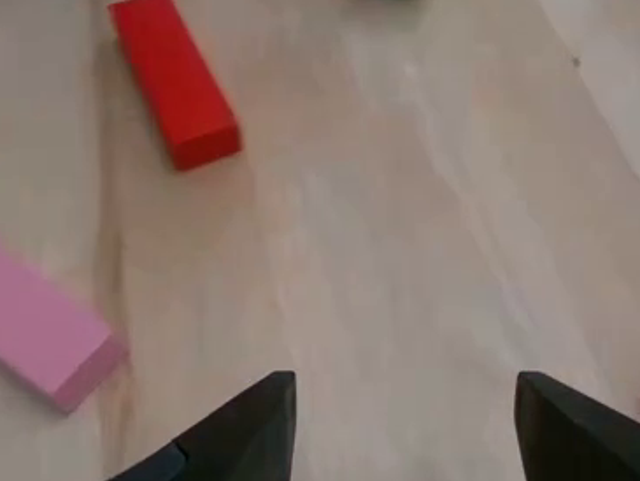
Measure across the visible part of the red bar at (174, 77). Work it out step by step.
Physical size ≈ 2.5 cm
Endpoints: (142, 92), (206, 64)
Apparent size = √((206 − 142)² + (92 − 64)²) = 70 px
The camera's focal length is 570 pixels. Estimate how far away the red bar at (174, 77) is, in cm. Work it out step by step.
Depth = focal length × physical size ÷ apparent size = 570 × 2.5 ÷ 70 = 20.4 cm
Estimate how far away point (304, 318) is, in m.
0.177
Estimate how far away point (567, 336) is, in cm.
17.9
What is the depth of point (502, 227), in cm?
19.7
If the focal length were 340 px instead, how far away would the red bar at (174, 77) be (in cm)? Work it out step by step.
Depth = focal length × physical size ÷ apparent size = 340 × 2.5 ÷ 70 = 12.1 cm
